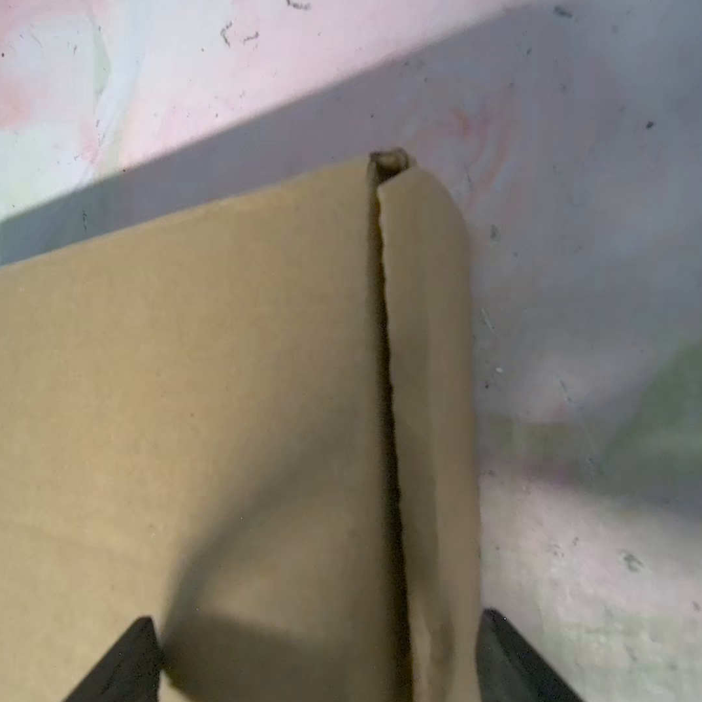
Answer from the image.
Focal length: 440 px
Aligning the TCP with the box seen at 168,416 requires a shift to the left.
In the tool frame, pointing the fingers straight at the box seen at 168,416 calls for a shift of 3.5 centimeters to the left and 3.2 centimeters up.
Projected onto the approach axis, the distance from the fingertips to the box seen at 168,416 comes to 3.1 centimeters.
